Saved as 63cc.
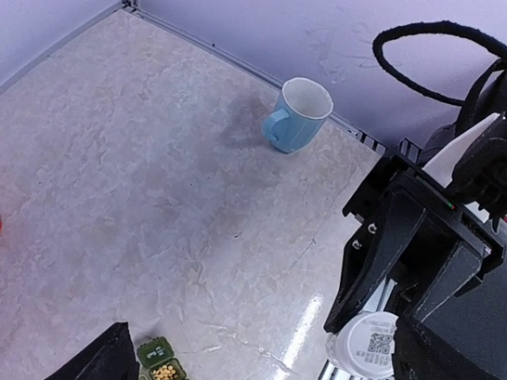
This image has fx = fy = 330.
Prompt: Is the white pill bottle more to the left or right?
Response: right

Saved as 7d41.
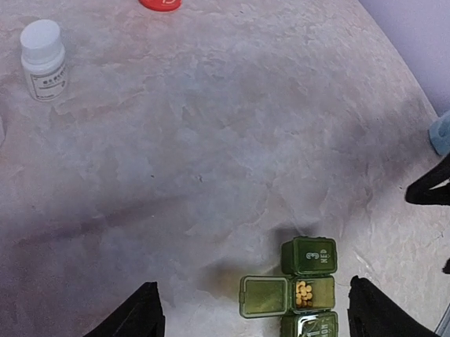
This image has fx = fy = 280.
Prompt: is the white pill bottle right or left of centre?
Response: left

